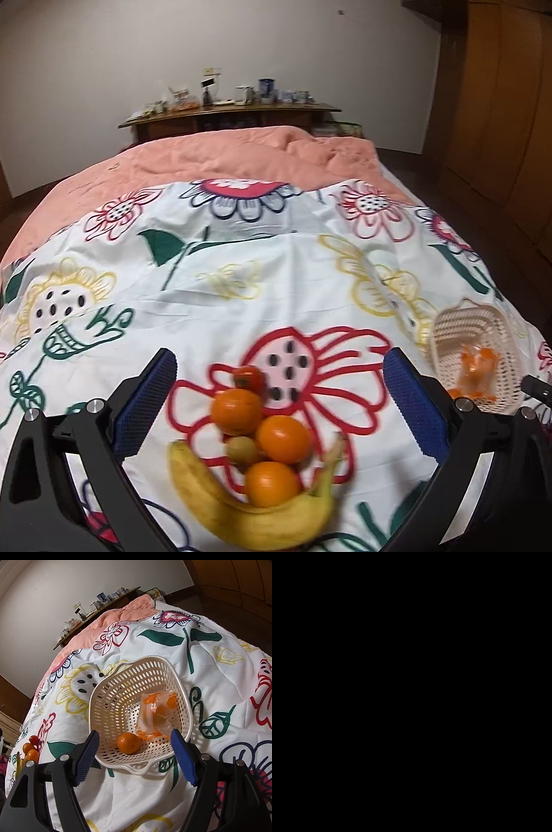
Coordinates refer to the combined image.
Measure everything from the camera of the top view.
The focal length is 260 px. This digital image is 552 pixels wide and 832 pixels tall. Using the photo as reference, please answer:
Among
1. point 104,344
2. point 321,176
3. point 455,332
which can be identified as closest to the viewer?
point 104,344

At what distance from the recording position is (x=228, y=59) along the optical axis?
6.158 feet

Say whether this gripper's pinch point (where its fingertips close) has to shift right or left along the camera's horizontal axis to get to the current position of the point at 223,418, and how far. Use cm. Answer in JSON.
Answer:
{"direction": "left", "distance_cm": 3.9}

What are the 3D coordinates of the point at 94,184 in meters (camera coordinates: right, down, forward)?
(-0.727, -0.370, 0.820)

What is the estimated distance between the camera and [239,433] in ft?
0.542

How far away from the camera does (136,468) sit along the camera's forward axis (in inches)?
5.21

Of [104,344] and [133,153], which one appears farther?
[133,153]

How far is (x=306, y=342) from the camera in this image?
241 millimetres

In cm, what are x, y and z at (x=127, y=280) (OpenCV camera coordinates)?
(-26.1, 0.7, 40.9)

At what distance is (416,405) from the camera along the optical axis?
0.252 ft

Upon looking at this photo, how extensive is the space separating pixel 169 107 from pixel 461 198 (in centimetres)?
280.4

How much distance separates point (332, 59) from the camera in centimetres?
198.5

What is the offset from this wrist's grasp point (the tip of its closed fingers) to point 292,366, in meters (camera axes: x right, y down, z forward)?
(0.014, 0.045, 0.096)

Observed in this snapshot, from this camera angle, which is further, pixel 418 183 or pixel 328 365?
pixel 418 183

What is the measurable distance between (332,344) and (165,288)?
0.668 ft

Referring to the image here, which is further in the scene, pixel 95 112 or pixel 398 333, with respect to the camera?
pixel 95 112

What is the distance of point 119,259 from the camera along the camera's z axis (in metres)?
0.427

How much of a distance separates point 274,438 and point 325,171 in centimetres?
67.5

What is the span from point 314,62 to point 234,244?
2.749m

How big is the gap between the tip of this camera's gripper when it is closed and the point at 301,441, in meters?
0.090

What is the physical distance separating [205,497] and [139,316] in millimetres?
197

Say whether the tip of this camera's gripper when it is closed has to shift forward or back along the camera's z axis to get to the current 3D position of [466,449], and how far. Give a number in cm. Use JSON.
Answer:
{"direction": "back", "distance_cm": 8.8}

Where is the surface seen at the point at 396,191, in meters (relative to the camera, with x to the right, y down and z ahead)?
(0.406, -0.284, 0.781)

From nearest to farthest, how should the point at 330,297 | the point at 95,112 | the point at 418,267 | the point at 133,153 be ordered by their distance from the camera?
the point at 330,297, the point at 418,267, the point at 133,153, the point at 95,112

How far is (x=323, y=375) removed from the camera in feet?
0.707

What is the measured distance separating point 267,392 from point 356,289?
14.6 cm

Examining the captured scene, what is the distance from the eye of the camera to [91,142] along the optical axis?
2.093 metres
